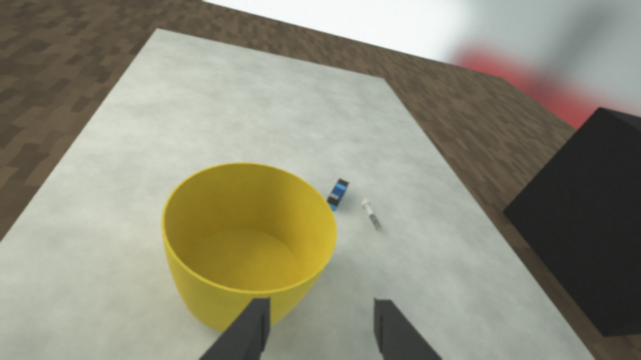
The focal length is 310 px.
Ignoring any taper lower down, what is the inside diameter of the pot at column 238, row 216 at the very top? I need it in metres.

0.16

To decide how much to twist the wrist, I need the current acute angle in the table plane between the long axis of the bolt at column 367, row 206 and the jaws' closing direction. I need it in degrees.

72

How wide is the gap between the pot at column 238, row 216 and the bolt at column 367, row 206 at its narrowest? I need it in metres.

0.14

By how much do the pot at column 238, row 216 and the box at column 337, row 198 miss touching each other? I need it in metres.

0.10

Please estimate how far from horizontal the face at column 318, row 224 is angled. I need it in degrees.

85

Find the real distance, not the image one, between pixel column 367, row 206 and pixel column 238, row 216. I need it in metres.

0.21

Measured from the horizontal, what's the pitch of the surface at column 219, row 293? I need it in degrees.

89

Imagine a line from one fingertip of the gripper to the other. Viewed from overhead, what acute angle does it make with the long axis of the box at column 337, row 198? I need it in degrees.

70

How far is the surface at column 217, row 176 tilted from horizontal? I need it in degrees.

87

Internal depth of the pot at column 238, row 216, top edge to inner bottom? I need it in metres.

0.10

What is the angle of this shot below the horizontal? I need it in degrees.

37

